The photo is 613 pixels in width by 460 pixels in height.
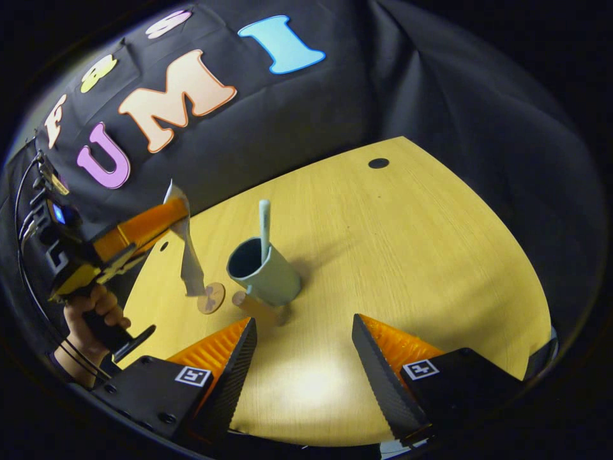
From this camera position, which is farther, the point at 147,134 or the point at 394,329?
the point at 147,134

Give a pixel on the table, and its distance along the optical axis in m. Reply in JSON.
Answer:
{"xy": [403, 255], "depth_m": 0.274}

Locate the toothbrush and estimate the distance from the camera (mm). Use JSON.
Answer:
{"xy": [265, 221], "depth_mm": 241}

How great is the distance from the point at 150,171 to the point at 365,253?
779 millimetres

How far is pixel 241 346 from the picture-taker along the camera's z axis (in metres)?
0.10

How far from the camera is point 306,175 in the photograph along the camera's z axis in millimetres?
588

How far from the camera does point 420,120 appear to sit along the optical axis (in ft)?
1.65

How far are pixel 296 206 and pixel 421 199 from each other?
28.1 cm

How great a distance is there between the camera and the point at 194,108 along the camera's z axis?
18.29 inches

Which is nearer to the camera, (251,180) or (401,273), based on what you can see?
(401,273)

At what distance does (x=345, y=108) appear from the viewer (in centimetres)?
51.9

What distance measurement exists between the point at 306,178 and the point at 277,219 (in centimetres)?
18.1

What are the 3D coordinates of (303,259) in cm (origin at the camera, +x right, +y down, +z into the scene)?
(-0.5, 5.7, 35.2)

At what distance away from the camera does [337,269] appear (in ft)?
1.00

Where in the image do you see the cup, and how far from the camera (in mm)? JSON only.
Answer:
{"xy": [265, 274], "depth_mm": 245}

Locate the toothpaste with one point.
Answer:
[189,255]

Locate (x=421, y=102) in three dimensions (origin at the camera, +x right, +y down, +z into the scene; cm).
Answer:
(37.2, -46.7, 45.8)

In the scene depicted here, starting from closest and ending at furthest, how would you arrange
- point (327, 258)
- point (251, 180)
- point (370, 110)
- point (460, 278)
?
point (460, 278) < point (327, 258) < point (370, 110) < point (251, 180)

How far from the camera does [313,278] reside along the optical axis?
0.31m

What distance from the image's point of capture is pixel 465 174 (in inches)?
21.14

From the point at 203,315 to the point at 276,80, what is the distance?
712 millimetres

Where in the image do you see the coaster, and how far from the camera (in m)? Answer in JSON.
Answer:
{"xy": [211, 297], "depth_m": 0.365}
